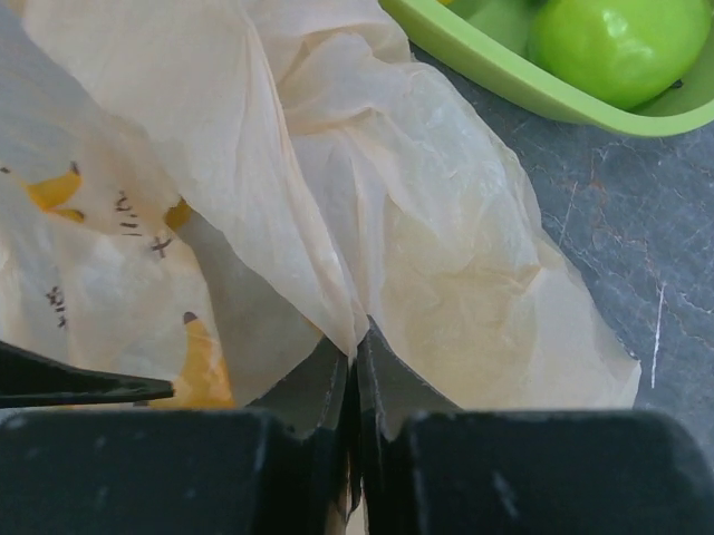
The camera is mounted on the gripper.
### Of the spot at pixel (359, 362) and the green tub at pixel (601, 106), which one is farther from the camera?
green tub at pixel (601, 106)

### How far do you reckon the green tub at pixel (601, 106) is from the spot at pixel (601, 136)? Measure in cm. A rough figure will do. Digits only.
10

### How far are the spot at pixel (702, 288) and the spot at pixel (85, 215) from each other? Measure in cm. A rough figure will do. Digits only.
36

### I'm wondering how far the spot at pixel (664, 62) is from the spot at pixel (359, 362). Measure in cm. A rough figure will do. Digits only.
22

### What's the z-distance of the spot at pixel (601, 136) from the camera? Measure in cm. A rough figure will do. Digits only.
29

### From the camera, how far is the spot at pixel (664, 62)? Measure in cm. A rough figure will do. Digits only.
22

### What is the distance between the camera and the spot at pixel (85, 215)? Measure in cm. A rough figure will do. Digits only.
20

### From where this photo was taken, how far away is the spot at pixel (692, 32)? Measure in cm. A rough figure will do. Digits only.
22

